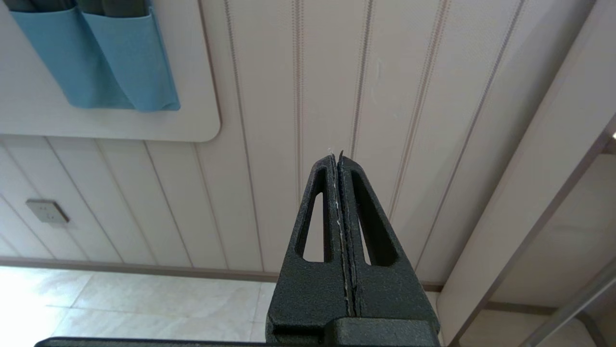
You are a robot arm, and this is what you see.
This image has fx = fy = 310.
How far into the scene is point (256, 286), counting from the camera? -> About 108.0 centimeters from the camera.
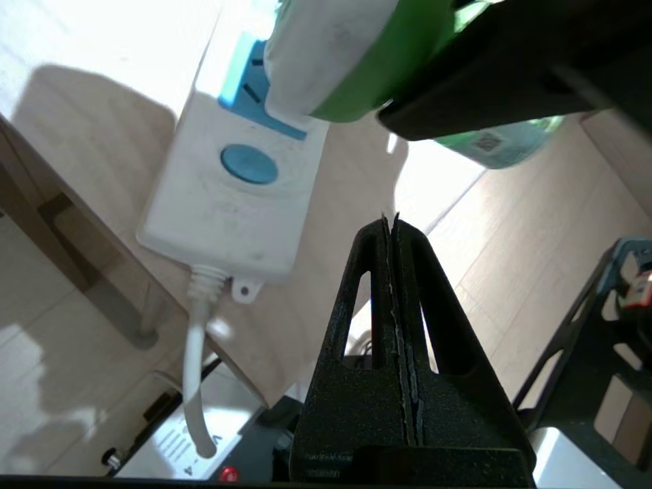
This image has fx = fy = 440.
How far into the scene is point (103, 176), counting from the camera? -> About 18.6 centimeters from the camera.
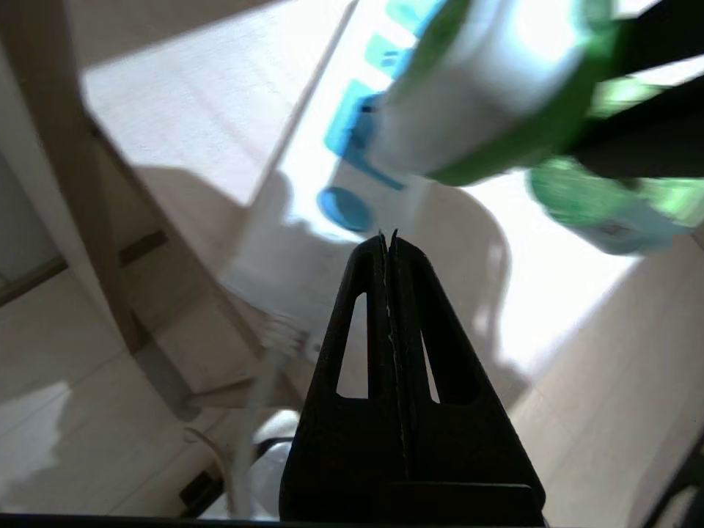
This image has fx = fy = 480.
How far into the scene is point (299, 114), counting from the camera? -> About 21.0 centimeters from the camera.
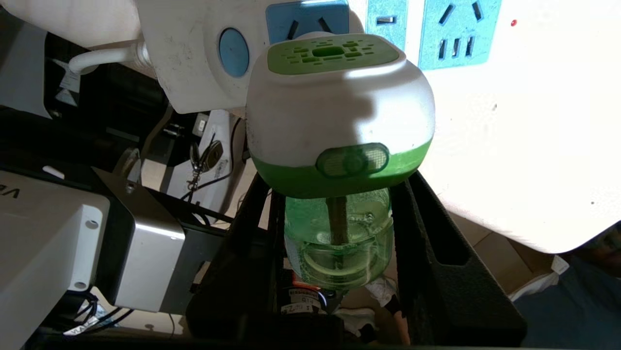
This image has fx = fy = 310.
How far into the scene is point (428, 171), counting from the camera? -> About 23.8 centimeters from the camera.
